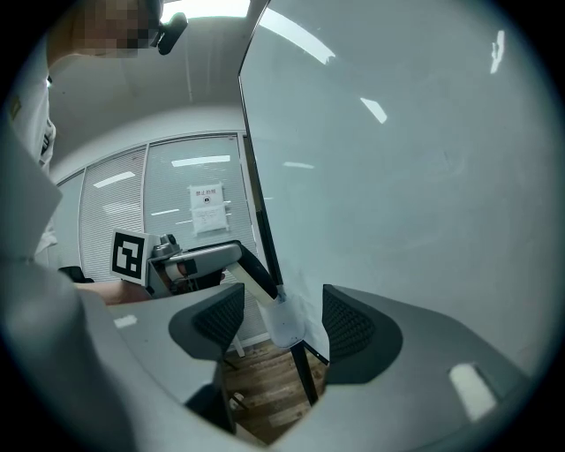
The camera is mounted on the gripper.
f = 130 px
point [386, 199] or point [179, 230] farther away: point [179, 230]
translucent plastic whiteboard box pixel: [283, 326]
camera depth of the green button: not in frame
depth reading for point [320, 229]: 15.3 cm
